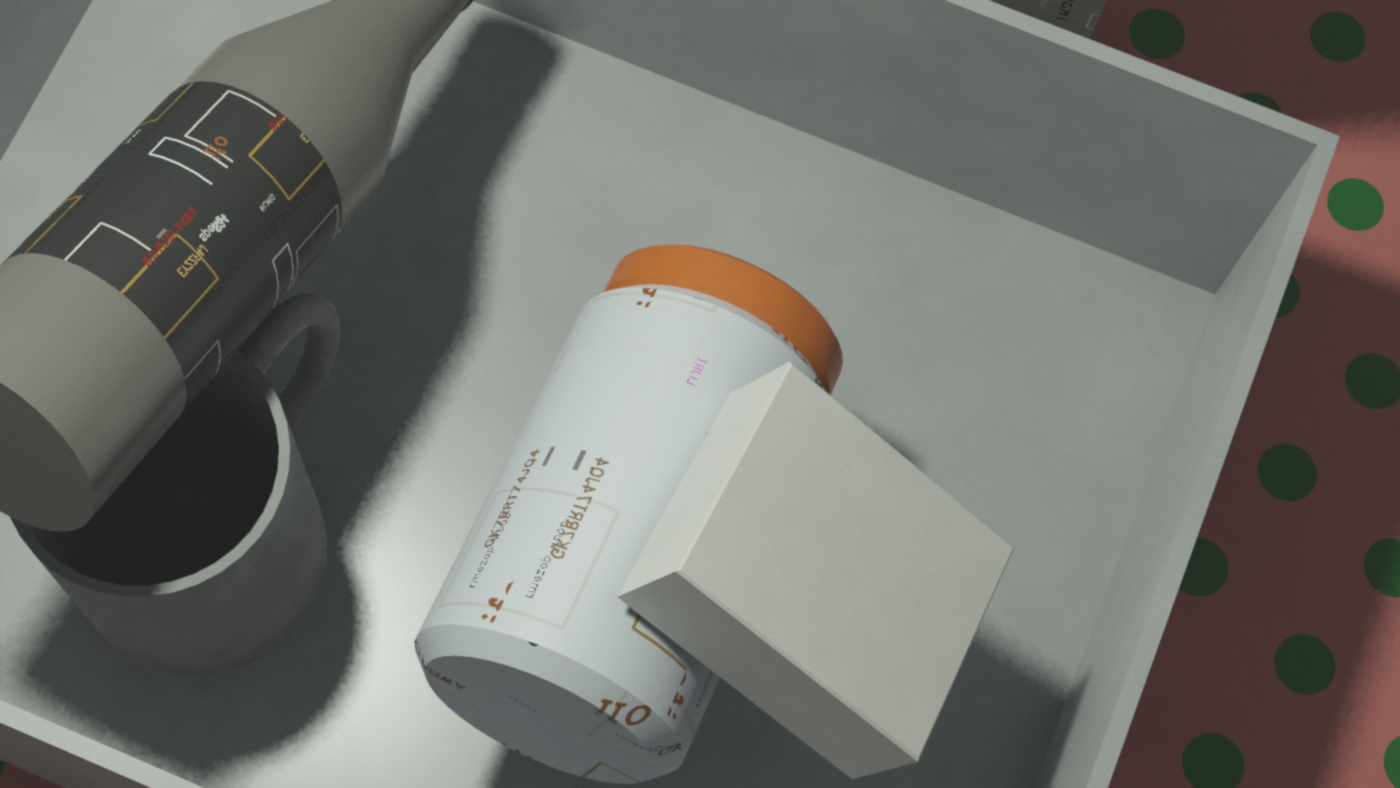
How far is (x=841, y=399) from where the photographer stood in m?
0.768

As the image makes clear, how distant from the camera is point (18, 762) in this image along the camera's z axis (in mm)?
702

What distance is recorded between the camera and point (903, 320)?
77.8cm

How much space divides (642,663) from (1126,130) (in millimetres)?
229

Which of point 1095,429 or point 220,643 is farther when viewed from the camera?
point 1095,429

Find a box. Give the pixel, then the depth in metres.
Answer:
[819, 574], 0.609 metres

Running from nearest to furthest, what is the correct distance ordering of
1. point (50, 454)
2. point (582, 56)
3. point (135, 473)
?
point (50, 454) < point (135, 473) < point (582, 56)

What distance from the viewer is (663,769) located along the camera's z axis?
2.105ft

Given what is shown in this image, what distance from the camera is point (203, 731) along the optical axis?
2.373 ft

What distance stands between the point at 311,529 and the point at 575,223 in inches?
5.79

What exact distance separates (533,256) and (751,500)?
0.662 feet

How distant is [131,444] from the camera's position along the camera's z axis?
0.594 m

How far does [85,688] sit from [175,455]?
0.078 m

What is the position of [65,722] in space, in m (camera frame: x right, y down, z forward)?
(-0.195, 0.101, 0.722)

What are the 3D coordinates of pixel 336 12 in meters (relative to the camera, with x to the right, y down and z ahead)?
(-0.104, -0.110, 0.676)

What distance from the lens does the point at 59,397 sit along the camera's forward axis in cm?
57.4

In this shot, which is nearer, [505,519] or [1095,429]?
[505,519]

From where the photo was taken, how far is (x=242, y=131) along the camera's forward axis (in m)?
0.630
